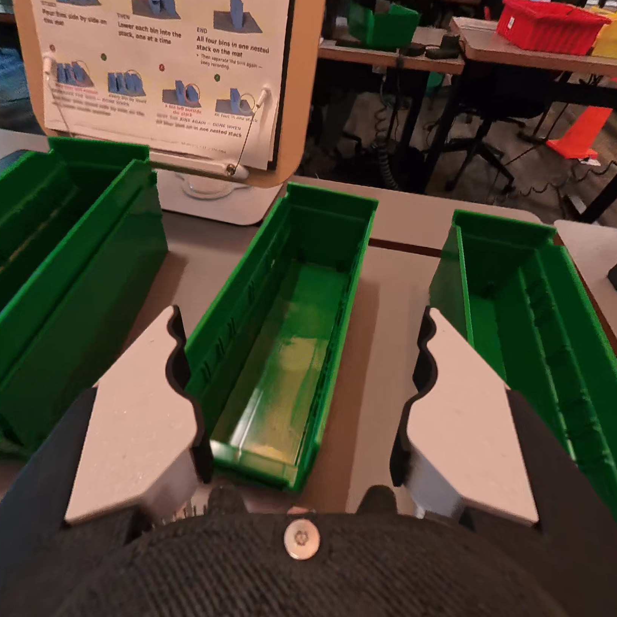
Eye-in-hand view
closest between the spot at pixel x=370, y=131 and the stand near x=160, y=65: the stand near x=160, y=65
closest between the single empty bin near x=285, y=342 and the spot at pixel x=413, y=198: the single empty bin near x=285, y=342
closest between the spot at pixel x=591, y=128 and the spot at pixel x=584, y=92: the spot at pixel x=584, y=92
